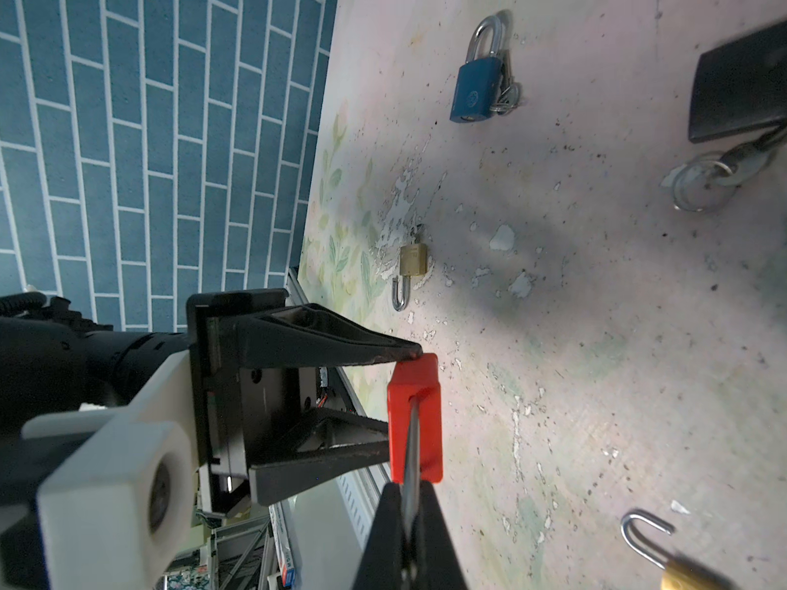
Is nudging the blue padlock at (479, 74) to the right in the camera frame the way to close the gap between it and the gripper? no
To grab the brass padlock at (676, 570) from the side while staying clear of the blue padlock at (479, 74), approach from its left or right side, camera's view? right
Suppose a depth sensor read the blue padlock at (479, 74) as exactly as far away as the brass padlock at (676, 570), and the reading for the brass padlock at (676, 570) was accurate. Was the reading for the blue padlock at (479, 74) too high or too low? too low
